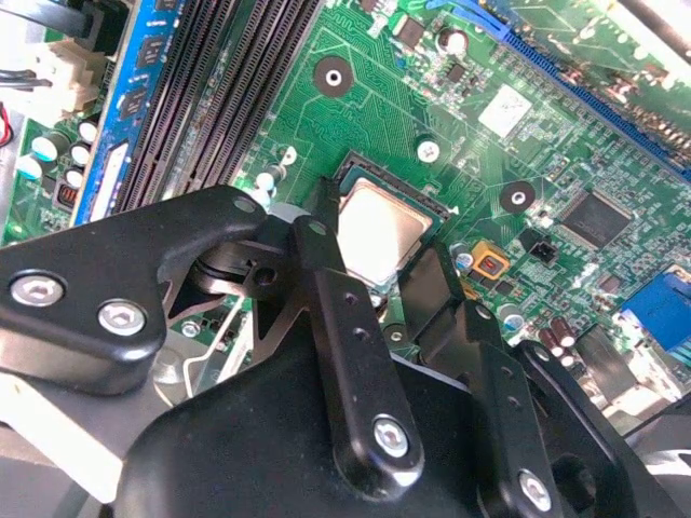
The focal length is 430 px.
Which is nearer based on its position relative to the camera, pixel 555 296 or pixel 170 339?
pixel 555 296

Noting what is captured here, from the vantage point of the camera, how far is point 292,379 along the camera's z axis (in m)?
0.073

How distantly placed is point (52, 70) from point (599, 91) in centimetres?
14.2

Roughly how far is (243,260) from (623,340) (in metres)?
0.163

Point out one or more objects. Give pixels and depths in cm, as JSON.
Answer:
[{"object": "cpu", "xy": [380, 226], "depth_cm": 14.9}]

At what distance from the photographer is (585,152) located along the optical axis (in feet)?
0.460

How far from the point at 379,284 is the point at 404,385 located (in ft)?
0.251

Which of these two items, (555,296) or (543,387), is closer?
(543,387)

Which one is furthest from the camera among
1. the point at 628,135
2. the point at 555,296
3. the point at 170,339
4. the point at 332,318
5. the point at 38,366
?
the point at 170,339

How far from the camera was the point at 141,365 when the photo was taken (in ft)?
0.210

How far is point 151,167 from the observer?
0.142 metres

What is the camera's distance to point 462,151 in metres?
0.141

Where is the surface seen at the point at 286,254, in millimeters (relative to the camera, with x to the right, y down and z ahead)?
(-14, 0, 108)

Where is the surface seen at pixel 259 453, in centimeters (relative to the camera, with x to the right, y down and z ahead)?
(-1.2, 2.8, 5.9)

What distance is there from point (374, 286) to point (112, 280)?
10.6 cm

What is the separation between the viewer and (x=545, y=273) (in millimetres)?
165

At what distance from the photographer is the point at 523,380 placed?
99mm

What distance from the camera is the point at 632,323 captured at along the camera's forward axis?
0.563ft
